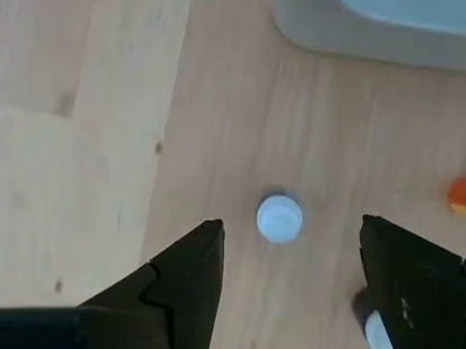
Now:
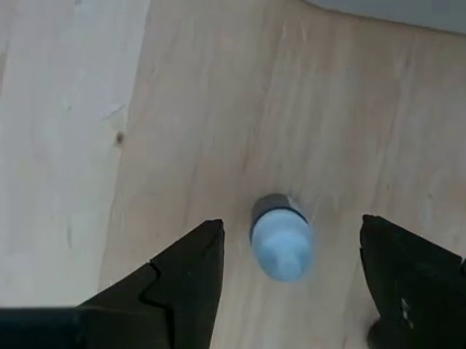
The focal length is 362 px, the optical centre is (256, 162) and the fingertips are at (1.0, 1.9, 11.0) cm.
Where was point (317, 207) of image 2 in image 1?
[309, 198]
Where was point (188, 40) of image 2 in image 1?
[210, 75]
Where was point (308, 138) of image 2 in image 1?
[301, 145]
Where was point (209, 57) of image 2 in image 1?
[225, 87]
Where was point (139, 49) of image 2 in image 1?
[174, 82]
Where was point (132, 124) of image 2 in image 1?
[167, 137]
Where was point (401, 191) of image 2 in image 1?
[375, 185]
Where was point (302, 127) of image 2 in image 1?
[296, 137]
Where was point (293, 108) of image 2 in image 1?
[289, 123]
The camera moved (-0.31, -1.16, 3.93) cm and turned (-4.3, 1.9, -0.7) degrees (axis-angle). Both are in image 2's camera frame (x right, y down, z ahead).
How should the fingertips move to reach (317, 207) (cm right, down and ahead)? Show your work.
In image 1: (309, 198)
Lens distortion: small
Without the rotation = (309, 198) rotated by (4.3, -1.9, 0.7) degrees = (296, 171)
Shift in y = 171 - 207 = -36 px
Pixels from centre = 171 - 162 = 9 px
Depth = (focal length * move down - pixels from centre * move ahead) / shift = (362 * (-1.16) - 9 * 3.93) / (-36) = (-419.92 - 35.37) / (-36) = -455.29 / (-36) = 12.6 cm
Right of the camera = (x - centre x) * depth / focal length = (317 - 256) * 12.6 / 362 = 2.1 cm
Down from the camera = (y - centre y) * depth / focal length = (207 - 162) * 12.6 / 362 = 1.6 cm
From the fingertips = (right, down, depth) - fingertips = (2.1, 1.6, 12.6) - (1.0, 1.9, 11.0) = (1.1, -0.3, 1.6) cm
Is that point where the fingertips would close? no
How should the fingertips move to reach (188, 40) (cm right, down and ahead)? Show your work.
In image 1: (210, 75)
Lens distortion: small
Without the rotation = (210, 75) rotated by (4.3, -1.9, 0.7) degrees = (198, 45)
Shift in x = 198 - 188 = 10 px
Pixels from centre = 198 - 256 = -58 px
Depth = (focal length * move right - pixels from centre * move ahead) / shift = (362 * (-0.31) - (-58) * 3.93) / 10 = (-112.22 - (-227.94)) / 10 = 115.72 / 10 = 11.6 cm
Right of the camera = (x - centre x) * depth / focal length = (188 - 256) * 11.6 / 362 = -2.2 cm
Down from the camera = (y - centre y) * depth / focal length = (40 - 162) * 11.6 / 362 = -3.9 cm
From the fingertips = (right, down, depth) - fingertips = (-2.2, -3.9, 11.6) - (1.0, 1.9, 11.0) = (-3.2, -5.8, 0.6) cm
Is that point where the fingertips would close? no
